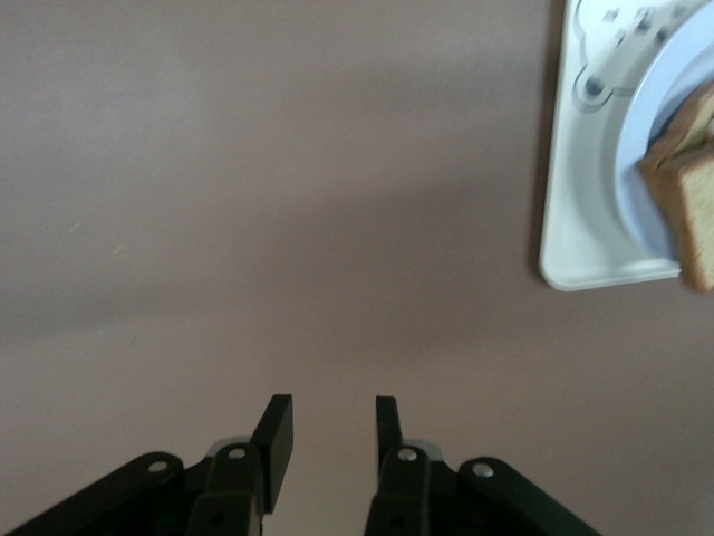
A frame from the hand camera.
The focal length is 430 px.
<question>how to center the jaws on the plate @ (683, 66)? left or right, up or down, how much
Answer in a sentence.</question>
<answer>Depth aside, aligning with the plate @ (683, 66) needs a move of 267 mm right and 210 mm up.</answer>
<question>do i go right to grab the bread @ (677, 166)? Reply YES or NO.</question>
<answer>YES</answer>
<question>Vertical offset of the bread @ (677, 166) w.r.t. gripper axis, gripper frame. Answer in a sentence.</question>
<answer>In the wrist camera image, the vertical offset of the bread @ (677, 166) from the gripper's pointing line is 126 mm up.</answer>
